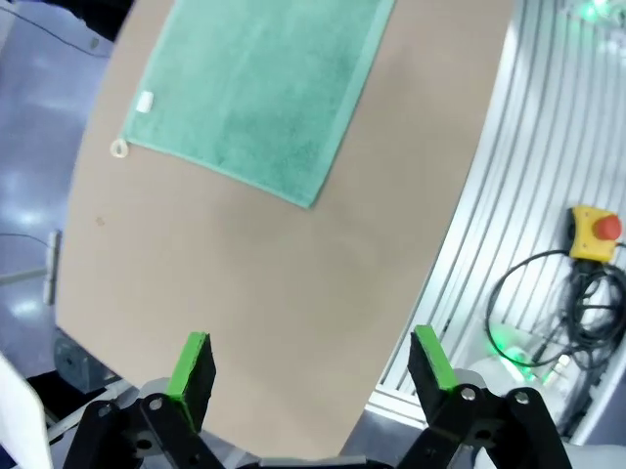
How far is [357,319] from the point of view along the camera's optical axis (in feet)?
1.43

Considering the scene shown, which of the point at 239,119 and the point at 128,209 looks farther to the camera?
the point at 128,209

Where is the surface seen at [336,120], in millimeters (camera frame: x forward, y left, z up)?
(416, -30, 147)

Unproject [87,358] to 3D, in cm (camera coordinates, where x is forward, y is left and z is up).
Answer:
(122.7, 94.5, -49.4)

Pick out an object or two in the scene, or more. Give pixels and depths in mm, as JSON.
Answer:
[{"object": "towel", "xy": [255, 88], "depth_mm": 436}]

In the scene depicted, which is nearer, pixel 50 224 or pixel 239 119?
pixel 239 119

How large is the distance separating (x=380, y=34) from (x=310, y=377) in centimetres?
46.1

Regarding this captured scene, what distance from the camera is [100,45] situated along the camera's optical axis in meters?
1.54

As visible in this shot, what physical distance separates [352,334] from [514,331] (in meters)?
0.29

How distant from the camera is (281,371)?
1.536ft

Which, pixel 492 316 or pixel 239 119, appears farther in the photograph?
pixel 492 316

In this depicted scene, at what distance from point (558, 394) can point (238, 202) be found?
22.55 inches

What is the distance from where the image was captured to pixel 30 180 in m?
1.77

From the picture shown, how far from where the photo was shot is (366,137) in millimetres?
412

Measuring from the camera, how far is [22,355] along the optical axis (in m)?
2.01

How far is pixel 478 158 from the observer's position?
0.50 meters

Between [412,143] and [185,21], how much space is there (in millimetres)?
390

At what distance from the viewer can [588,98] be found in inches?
17.36
